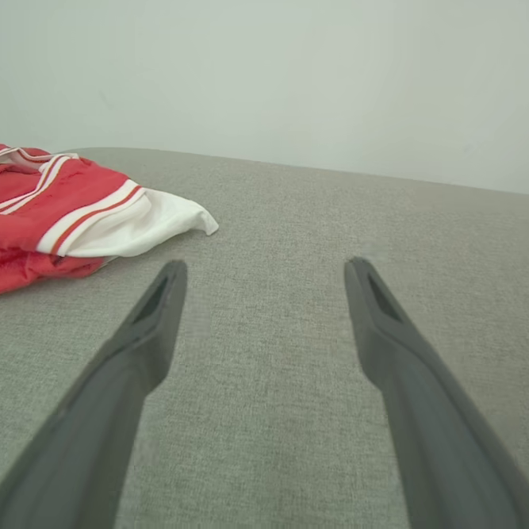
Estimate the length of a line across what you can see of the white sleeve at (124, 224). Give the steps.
True size ~ 11.4 cm
Opposite edges: (38, 249), (197, 203)
Size in pixels = sqrt((197 - 38)**2 + (249 - 203)**2) = 166 px
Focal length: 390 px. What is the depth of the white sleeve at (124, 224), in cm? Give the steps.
Depth = focal length * true size / size in pixels = 390 * 11.4 / 166 = 26.8 cm
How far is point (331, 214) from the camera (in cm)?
35.5
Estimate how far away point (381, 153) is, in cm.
63.2
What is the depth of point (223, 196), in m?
0.376
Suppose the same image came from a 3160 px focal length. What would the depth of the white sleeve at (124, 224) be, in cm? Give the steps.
Depth = focal length * true size / size in pixels = 3160 * 11.4 / 166 = 217.0 cm
